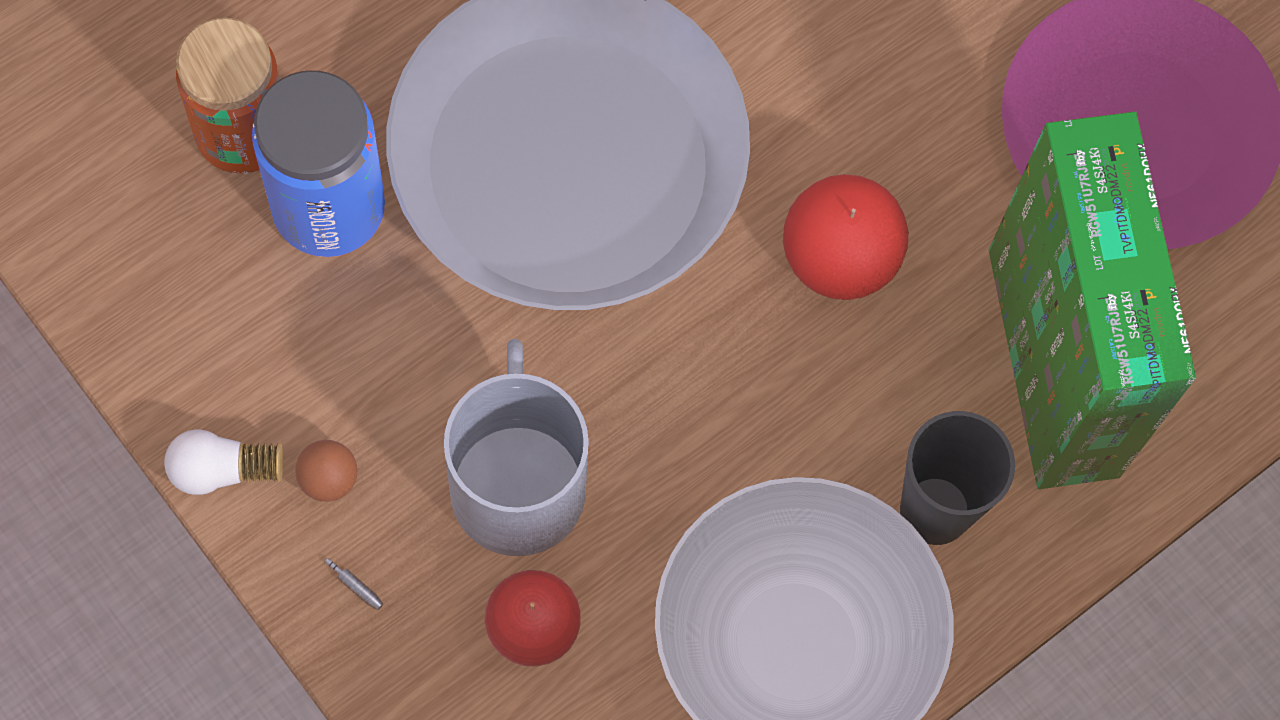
[request] How far is the jar near (319, 163) away from the mug near (516, 461)?
[reply] The real-world distance between the jar near (319, 163) and the mug near (516, 461) is approximately 24 cm.
[request] How far is the plate near (1174, 95) away from the ball near (326, 470)?
[reply] The real-world distance between the plate near (1174, 95) and the ball near (326, 470) is approximately 63 cm.
[request] How far is point (997, 162) away from point (849, 228)?
[reply] The real-world distance between point (997, 162) and point (849, 228) is approximately 16 cm.
[request] How far is point (1134, 509) away from point (431, 517)?
[reply] The real-world distance between point (1134, 509) and point (431, 517) is approximately 46 cm.
